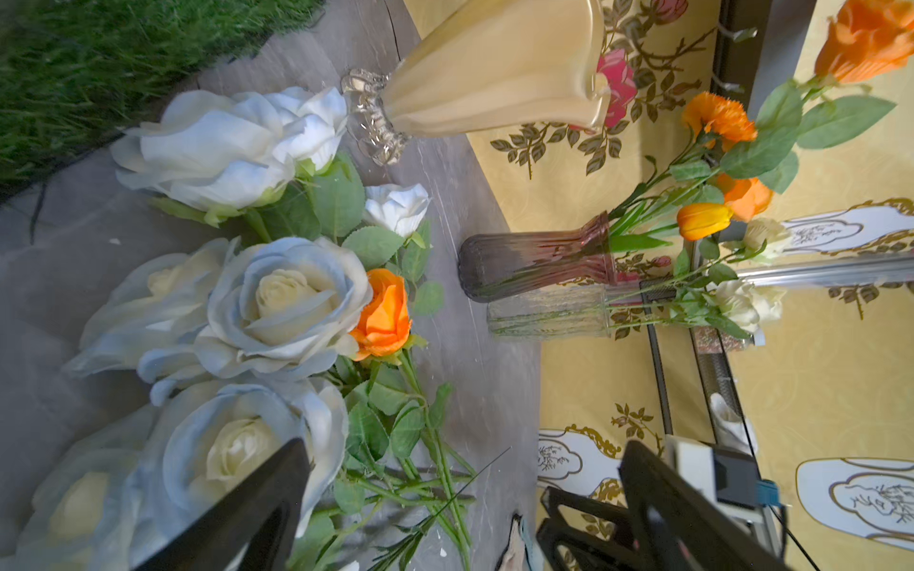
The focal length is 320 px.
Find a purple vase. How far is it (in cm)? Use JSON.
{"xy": [506, 264], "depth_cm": 46.7}
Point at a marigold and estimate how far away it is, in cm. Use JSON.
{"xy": [712, 113], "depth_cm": 32.1}
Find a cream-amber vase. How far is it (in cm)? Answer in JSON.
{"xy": [502, 68], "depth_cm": 24.4}
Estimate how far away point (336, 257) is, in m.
0.169
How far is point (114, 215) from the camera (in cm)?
16.0
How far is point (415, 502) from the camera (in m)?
0.310
